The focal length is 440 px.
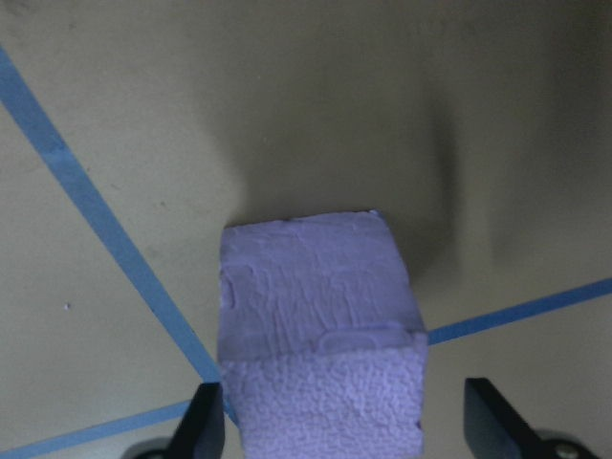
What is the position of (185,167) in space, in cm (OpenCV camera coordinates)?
(-4.3, -2.1, 15.1)

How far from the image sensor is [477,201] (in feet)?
0.56

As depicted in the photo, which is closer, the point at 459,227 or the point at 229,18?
the point at 229,18

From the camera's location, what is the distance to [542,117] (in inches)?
6.01

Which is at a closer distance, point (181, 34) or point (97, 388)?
point (181, 34)

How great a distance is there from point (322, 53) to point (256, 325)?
0.274ft

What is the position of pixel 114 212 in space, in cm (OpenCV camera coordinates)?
(-7.0, -0.6, 15.8)

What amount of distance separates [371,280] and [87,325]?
0.415 ft

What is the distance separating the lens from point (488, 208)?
0.562 ft

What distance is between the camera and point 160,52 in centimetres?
13.1

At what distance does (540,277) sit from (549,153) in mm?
61

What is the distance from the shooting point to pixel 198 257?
0.17 metres

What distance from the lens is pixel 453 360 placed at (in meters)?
0.22

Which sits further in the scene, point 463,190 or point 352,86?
point 463,190

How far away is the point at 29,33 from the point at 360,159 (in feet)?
0.35

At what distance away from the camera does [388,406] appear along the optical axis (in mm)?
126

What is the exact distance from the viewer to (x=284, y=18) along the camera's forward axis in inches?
5.08

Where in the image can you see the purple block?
[320,330]
